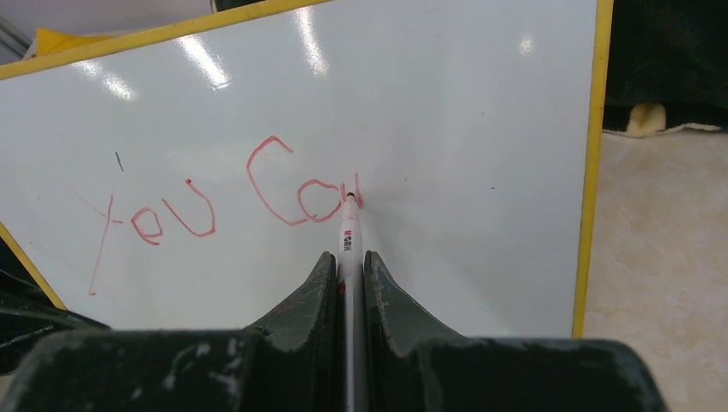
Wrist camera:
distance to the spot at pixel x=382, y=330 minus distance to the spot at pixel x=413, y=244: -13 cm
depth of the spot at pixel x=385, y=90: 17 cm
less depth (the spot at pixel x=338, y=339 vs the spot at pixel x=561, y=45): the spot at pixel x=338, y=339
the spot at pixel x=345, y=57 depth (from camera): 16 cm
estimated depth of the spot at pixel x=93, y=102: 19 cm
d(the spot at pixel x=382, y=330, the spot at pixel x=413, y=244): 13 cm
